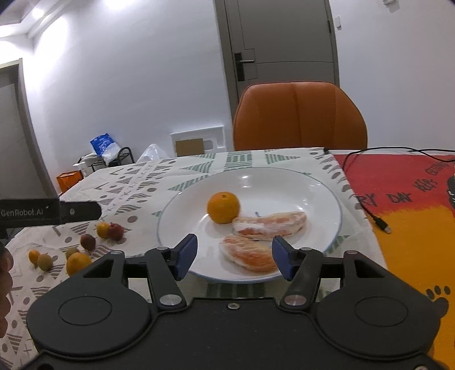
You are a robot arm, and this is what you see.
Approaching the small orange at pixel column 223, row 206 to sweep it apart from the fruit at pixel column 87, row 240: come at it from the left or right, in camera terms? Left.
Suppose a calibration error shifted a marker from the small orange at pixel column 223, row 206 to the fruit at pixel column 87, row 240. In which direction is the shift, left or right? Left.
